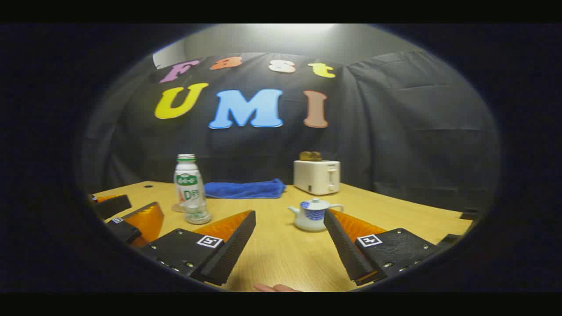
1. Need to know the nearer one: the spot at pixel (242, 93) or the spot at pixel (286, 256).
The spot at pixel (286, 256)
2. How far is the spot at pixel (328, 151) from me, looking through this camera, in mm?
~751 mm
3. Given the spot at pixel (175, 143) and the spot at pixel (329, 255), return the one closer to the camera.
The spot at pixel (329, 255)
4. please estimate depth for the spot at pixel (376, 152)
In mm, please.
~649 mm
5. Looking at this photo, what's the depth of the spot at pixel (257, 263), in mm?
~151 mm
